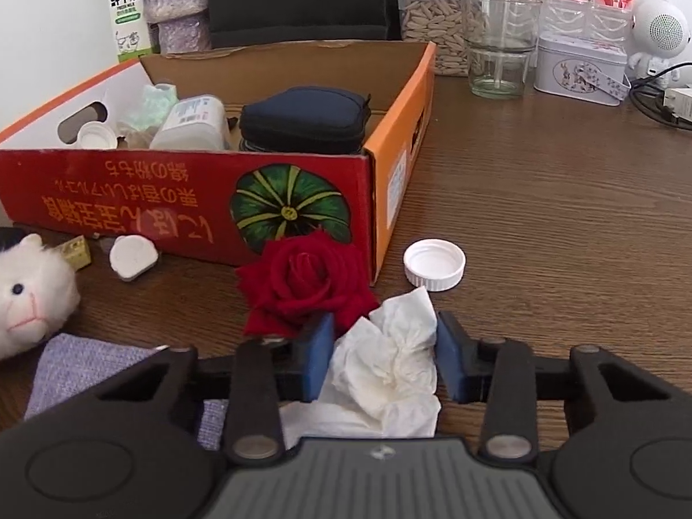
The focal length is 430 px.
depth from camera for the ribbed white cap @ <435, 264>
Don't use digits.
twenty-one centimetres

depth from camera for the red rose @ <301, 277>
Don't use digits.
fifteen centimetres

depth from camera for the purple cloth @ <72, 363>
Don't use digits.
fourteen centimetres

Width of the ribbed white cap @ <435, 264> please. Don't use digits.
three centimetres

